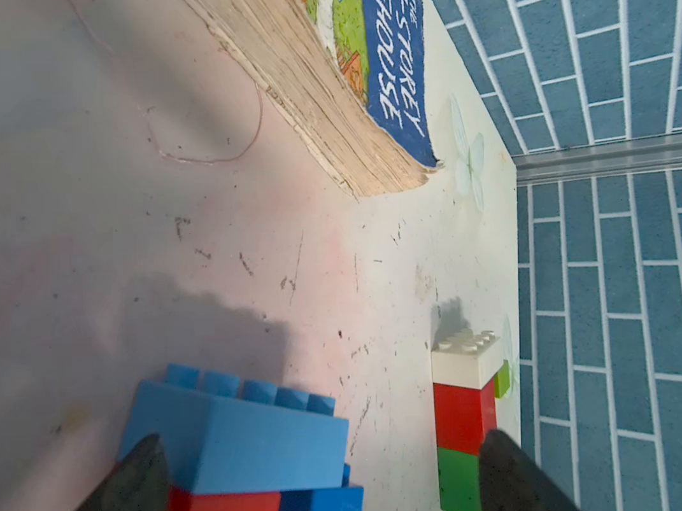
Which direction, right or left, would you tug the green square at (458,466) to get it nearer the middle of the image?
left
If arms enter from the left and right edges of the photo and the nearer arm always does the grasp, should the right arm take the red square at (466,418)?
yes
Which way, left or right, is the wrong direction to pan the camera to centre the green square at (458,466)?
left
